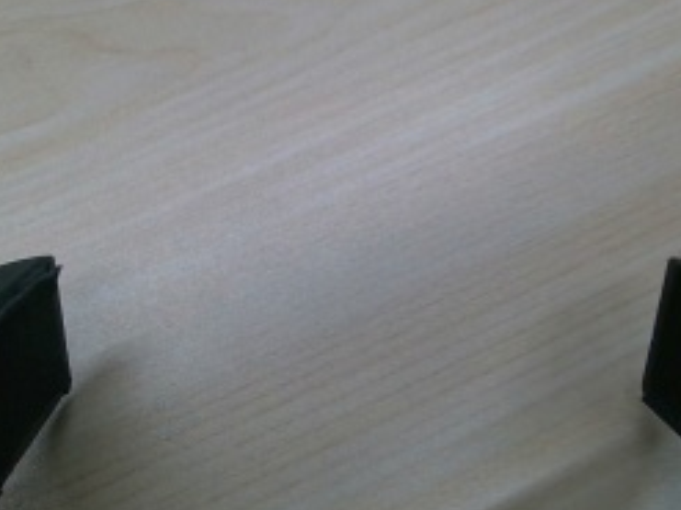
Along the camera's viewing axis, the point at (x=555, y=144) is 12.6 centimetres out.
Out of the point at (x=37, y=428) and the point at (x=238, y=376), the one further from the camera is the point at (x=238, y=376).
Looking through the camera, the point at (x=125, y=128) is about 12.2 centimetres away.
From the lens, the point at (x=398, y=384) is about 10.3 centimetres away.
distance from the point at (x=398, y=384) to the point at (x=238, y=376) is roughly 2.7 centimetres
